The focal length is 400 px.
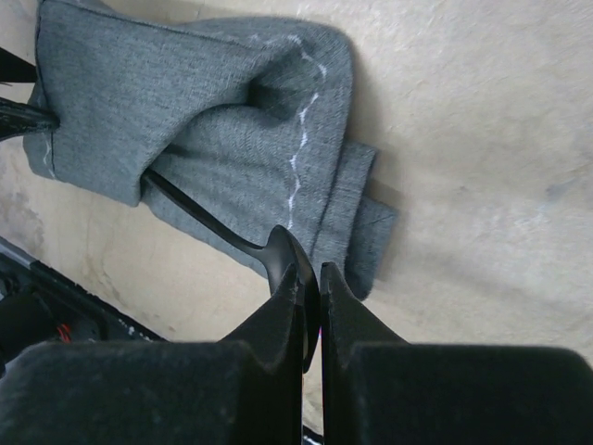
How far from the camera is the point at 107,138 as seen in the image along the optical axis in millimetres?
268

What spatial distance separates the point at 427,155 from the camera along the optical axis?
186mm

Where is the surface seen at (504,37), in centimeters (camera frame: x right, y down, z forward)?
(8.2, -7.3, 15.4)

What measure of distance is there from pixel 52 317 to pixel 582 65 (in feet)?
1.675

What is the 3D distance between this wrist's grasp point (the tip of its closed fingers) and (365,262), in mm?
65

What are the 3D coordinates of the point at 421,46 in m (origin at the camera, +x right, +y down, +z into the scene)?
(0.054, -0.076, 0.171)

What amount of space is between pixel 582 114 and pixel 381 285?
0.414ft

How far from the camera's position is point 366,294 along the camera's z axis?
0.215 m

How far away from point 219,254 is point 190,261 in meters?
0.035

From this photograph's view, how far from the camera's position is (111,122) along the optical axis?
258 millimetres

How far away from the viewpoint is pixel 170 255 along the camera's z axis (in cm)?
32.5

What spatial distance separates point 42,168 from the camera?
1.040 ft

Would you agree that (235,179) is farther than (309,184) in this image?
Yes

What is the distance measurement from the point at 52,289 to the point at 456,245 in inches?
17.25

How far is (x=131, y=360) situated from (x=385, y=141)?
179 mm

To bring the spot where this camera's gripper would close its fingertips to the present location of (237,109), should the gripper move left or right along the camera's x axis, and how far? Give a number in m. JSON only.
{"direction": "left", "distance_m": 0.035}

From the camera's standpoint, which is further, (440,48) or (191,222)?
(191,222)

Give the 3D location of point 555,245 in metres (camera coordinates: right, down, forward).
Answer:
(0.114, 0.010, 0.170)

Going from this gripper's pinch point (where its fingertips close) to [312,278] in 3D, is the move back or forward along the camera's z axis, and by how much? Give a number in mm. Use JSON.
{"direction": "back", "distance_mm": 24}

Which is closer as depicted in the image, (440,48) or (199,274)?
(440,48)

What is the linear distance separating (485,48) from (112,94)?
203 mm

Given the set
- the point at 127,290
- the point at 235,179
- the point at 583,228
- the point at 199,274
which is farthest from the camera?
the point at 127,290

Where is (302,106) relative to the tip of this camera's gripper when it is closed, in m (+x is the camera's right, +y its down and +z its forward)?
(-0.003, -0.071, 0.038)

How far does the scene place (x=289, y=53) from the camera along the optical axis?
0.187 meters

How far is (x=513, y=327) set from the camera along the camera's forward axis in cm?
19.4

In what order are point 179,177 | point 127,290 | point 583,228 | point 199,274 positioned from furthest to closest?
point 127,290
point 199,274
point 179,177
point 583,228

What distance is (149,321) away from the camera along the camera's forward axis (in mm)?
382
